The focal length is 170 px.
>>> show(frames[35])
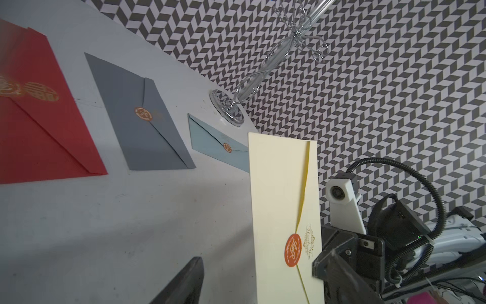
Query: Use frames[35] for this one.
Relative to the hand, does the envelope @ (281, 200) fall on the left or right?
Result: Right
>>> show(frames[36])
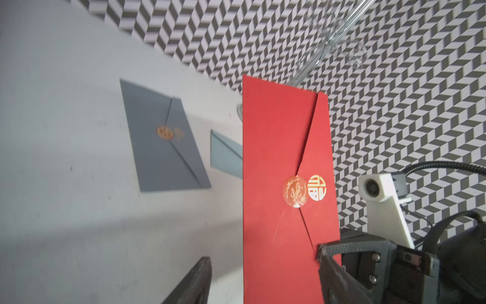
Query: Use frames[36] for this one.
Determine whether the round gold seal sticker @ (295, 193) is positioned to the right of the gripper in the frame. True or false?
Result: True
